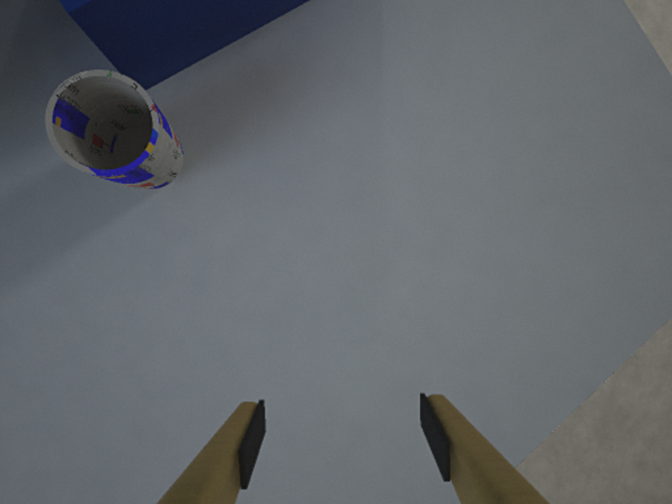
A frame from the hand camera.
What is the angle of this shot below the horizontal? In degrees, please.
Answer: 81
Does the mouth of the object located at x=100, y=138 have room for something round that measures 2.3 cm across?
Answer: yes
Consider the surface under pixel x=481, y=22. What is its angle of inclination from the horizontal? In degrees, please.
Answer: 0
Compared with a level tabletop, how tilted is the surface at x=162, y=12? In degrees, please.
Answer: 90
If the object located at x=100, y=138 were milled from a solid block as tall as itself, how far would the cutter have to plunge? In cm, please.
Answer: 5.7
